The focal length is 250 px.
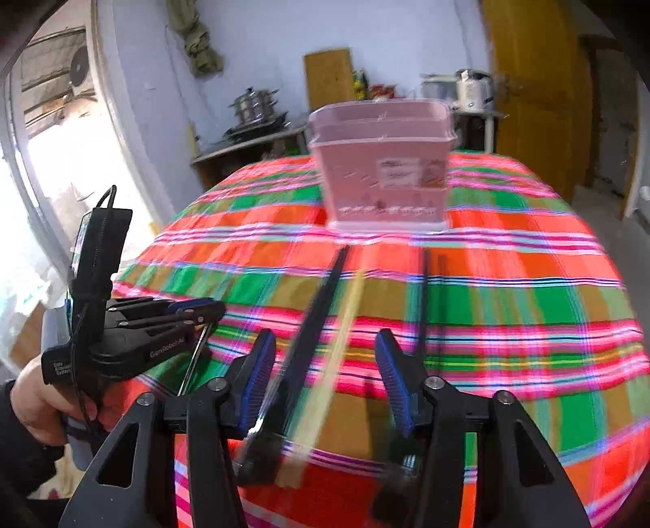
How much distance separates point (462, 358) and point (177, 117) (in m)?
1.673

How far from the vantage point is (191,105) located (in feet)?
3.832

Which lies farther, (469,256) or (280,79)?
(280,79)

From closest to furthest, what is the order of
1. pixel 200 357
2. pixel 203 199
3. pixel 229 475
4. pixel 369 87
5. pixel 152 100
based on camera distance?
pixel 229 475 → pixel 200 357 → pixel 203 199 → pixel 152 100 → pixel 369 87

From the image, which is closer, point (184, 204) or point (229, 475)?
point (229, 475)

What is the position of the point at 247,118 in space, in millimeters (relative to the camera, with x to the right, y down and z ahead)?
(-453, -917, 1238)

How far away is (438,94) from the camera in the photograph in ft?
3.548

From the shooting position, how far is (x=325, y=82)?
4.173ft

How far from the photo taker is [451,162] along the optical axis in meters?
0.412

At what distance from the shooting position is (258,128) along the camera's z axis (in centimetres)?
118.5

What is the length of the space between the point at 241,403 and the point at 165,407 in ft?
0.099

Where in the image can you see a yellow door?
(540, 94)

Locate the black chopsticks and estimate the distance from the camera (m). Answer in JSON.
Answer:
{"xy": [313, 325], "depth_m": 0.203}

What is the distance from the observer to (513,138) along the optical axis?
1.019 metres

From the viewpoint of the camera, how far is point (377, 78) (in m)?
1.234

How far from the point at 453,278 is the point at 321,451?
181 mm

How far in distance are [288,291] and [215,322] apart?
0.079 m

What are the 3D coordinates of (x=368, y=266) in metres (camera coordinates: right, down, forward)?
(0.044, -0.006, 0.241)

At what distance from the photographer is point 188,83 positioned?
1.080 metres
